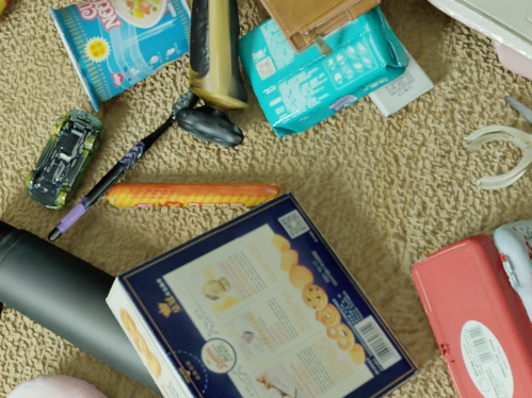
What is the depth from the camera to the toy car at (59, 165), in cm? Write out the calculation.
Edges: (91, 112), (40, 205)
Actual size parallel to the image plane ≈ 9.3 cm
Size in the image = √((91 - 40)² + (205 - 112)²) = 106 px
Focal length ≈ 980 px
Distance from the camera = focal length × actual size / size in the image = 980 × 9.3 / 106 = 86.0 cm
